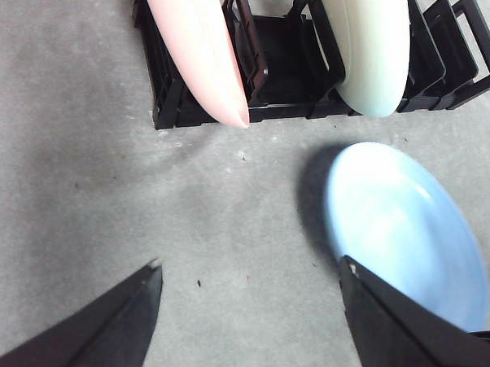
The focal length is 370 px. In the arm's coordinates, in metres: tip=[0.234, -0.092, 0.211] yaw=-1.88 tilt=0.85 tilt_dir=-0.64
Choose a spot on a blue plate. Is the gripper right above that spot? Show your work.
Blue plate: at (400, 229)
Where the gripper would land: (168, 316)
Error right in the picture ≈ 0.239 m
Error up in the picture ≈ 0.094 m
Picture right, in the arm's axes = (cos(yaw), sin(yaw)) = (cos(-1.88), sin(-1.88)) = (-0.304, -0.953)
Picture up, in the arm's axes = (-sin(yaw), cos(yaw)) = (0.953, -0.304)
Move = error right × picture right + error up × picture up = 0.239 × (-0.304, -0.953) + 0.094 × (0.953, -0.304) = (0.017, -0.256) m
Goal = tip + move = (0.234, -0.092) + (0.017, -0.256) = (0.251, -0.348) m
Length of the move = √(0.017² + (-0.256)²) = 0.257 m
Lined up (within 0.02 m)? 0.257 ≥ 0.02, so no
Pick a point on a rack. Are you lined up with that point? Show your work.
Rack: at (277, 58)
Where the gripper would land: (168, 316)
Error right in the picture ≈ 0.087 m
Error up in the picture ≈ 0.258 m
Picture right, in the arm's axes = (cos(yaw), sin(yaw)) = (cos(-1.88), sin(-1.88)) = (-0.304, -0.953)
Picture up, in the arm's axes = (-sin(yaw), cos(yaw)) = (0.953, -0.304)
Move = error right × picture right + error up × picture up = 0.087 × (-0.304, -0.953) + 0.258 × (0.953, -0.304) = (0.219, -0.161) m
Goal = tip + move = (0.234, -0.092) + (0.219, -0.161) = (0.453, -0.253) m
Length of the move = √(0.219² + (-0.161)²) = 0.272 m
Lined up (within 0.02 m)? 0.272 ≥ 0.02, so no
